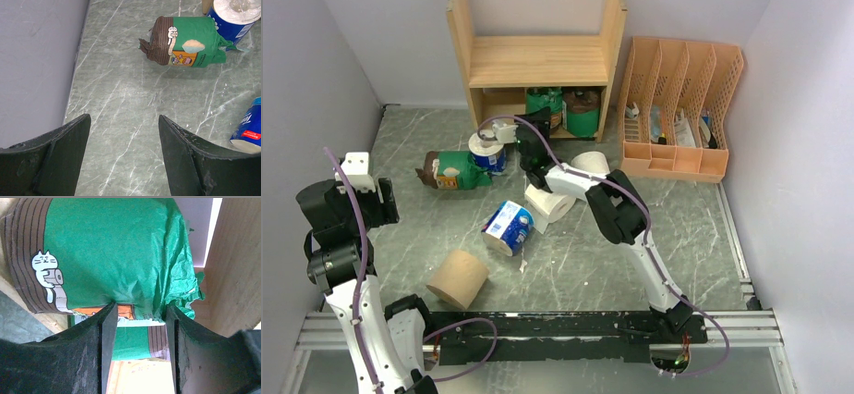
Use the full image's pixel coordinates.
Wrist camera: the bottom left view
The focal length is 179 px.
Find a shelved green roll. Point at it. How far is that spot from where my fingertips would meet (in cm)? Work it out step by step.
Where the fingertips would meet: at (144, 303), depth ≈ 14.9 cm
Shelved green roll: at (113, 248), depth ≈ 12.6 cm
Ahead = object depth - fingertip depth = 12.6 - 14.9 = -2.3 cm
Right of the fingertips ≈ -2.2 cm
Down from the fingertips ≈ -4.1 cm
Total distance = √(ahead² + right² + down²) = √((-2.3)² + (-2.2)² + (-4.1)²) = 5.2 cm
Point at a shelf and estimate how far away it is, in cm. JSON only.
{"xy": [245, 253], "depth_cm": 18.0}
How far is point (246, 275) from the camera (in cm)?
17.6
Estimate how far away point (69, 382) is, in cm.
6.0
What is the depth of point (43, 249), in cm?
12.6
